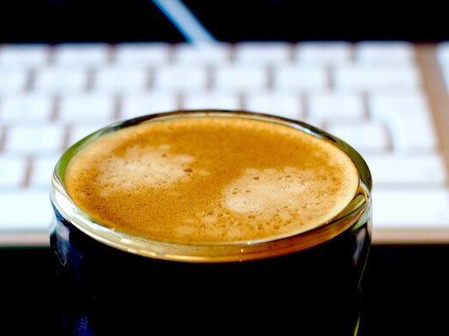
Judging from the image, the glass rim is about 6.3 cm long.
